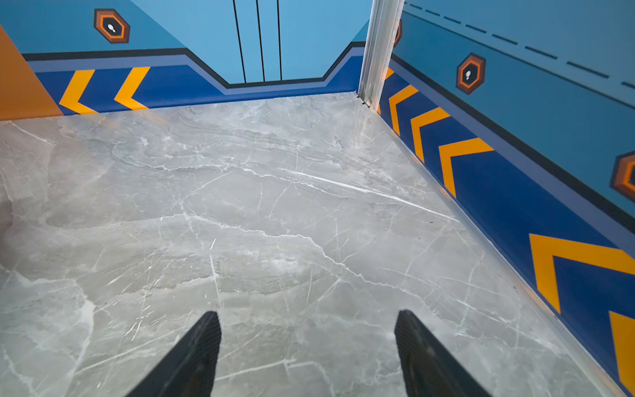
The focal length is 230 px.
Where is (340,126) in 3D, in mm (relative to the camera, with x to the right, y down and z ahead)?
(40, -117, 403)

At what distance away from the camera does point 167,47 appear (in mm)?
387

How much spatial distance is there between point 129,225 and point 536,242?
453 mm

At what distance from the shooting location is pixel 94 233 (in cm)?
24.3

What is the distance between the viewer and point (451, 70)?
338 mm

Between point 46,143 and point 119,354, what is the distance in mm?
341

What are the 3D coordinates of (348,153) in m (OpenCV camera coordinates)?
(0.047, -0.065, 0.355)

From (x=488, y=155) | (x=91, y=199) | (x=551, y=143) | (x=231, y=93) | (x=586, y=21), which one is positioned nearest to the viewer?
(x=586, y=21)

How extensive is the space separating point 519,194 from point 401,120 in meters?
0.245

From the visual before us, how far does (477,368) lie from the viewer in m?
0.189

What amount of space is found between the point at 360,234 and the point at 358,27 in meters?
0.409

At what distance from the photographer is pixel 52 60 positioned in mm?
355

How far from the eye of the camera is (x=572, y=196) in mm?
234

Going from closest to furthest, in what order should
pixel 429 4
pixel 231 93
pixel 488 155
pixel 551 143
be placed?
pixel 551 143
pixel 488 155
pixel 429 4
pixel 231 93

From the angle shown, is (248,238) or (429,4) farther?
(429,4)

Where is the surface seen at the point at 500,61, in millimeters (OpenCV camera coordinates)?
(215, -151, 272)

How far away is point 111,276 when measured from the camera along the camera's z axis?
21.5 cm

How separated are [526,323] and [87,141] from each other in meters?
0.570

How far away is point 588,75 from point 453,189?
19.2 cm

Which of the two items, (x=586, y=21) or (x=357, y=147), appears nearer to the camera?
(x=586, y=21)

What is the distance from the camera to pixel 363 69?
20.14 inches

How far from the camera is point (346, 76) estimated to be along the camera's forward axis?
0.517 metres
